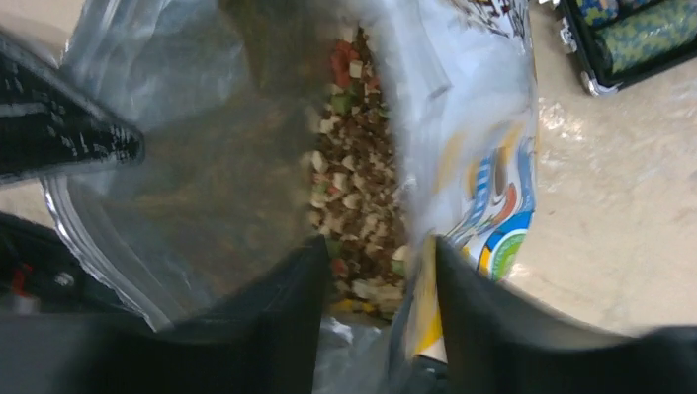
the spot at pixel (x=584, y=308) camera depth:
0.421 metres
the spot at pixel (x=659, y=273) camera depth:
0.399 metres
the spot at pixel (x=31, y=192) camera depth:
0.506 metres
